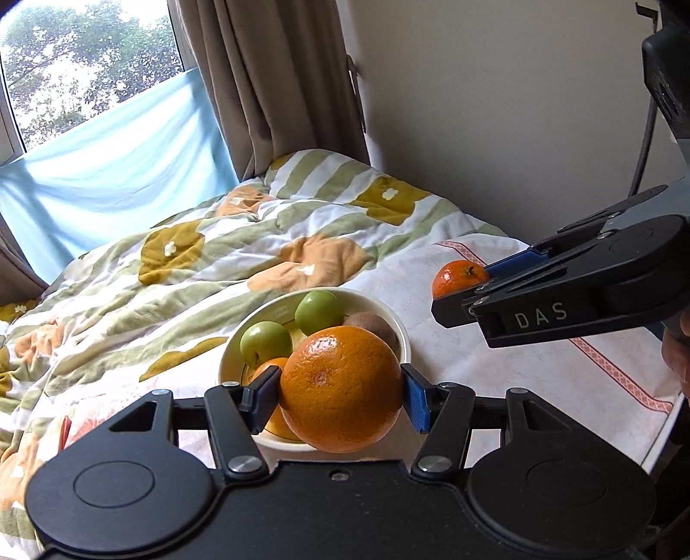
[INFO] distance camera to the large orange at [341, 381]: 11.8 cm
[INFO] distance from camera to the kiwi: 31.9 cm
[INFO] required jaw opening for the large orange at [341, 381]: 5.0 cm
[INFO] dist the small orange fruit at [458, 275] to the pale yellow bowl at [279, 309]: 25.3 cm
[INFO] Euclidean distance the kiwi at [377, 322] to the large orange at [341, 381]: 20.5 cm
